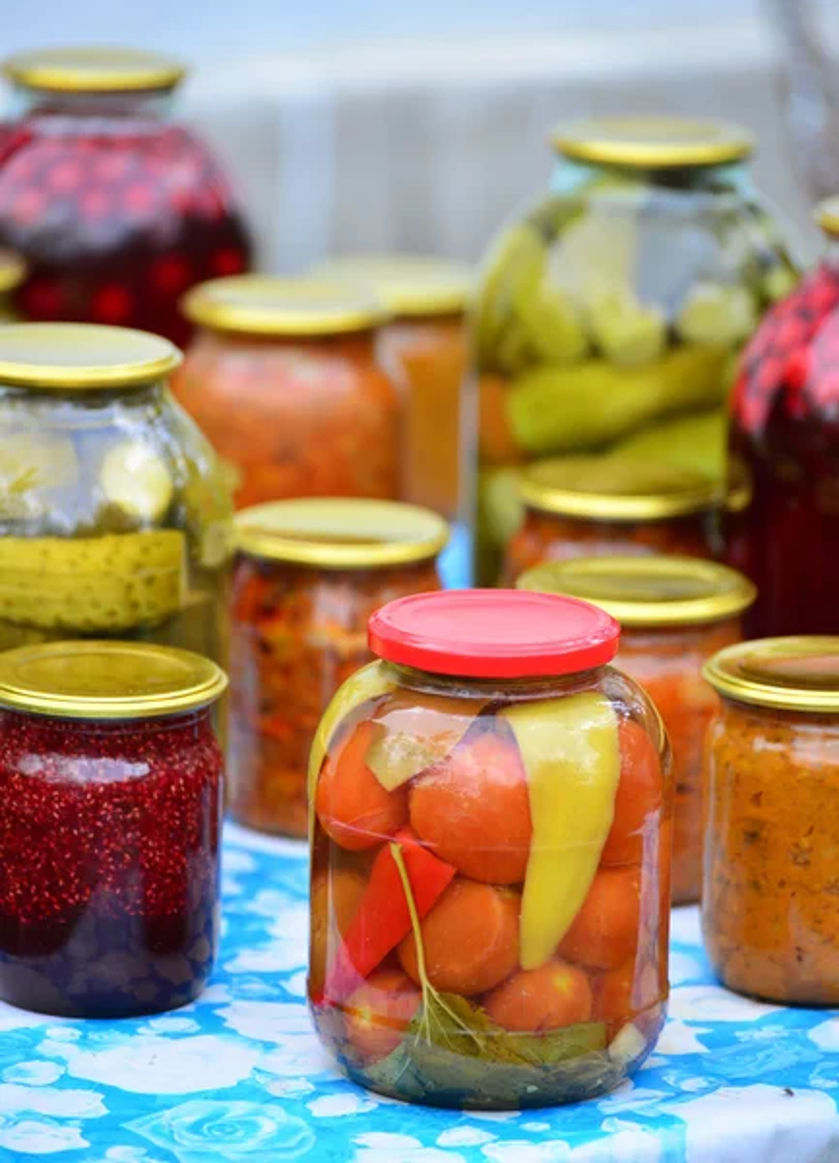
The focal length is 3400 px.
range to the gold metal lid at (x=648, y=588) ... 1.33 m
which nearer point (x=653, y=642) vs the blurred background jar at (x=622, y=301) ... Point (x=653, y=642)
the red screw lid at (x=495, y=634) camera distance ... 1.13 m
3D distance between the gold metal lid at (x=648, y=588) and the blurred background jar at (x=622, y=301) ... 0.22 m
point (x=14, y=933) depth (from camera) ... 1.18 m
